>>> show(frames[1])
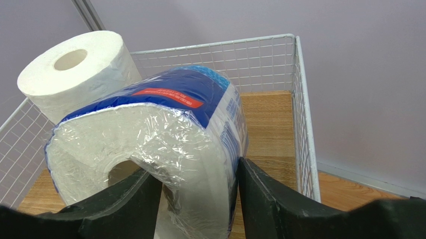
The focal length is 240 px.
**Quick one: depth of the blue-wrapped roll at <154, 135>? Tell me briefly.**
Around 4.3 inches.

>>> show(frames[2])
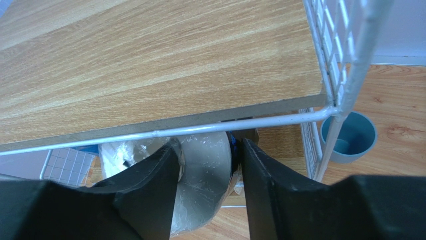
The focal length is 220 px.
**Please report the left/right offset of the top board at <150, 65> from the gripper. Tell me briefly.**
Close to 1.1 inches to the left.

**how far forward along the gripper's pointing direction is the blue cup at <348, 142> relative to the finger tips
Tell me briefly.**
About 5.8 inches along the axis.

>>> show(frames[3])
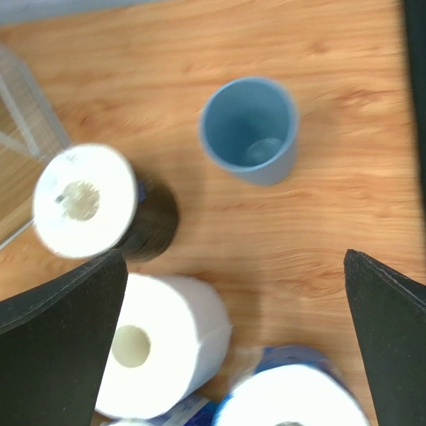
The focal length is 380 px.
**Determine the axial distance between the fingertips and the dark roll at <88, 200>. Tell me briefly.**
5.1 inches along the approach axis.

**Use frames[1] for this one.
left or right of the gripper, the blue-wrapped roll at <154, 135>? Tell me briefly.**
Left!

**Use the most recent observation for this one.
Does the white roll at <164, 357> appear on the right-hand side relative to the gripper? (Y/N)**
N.

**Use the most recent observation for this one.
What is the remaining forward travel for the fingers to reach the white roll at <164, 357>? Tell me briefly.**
Estimated 0.7 inches.

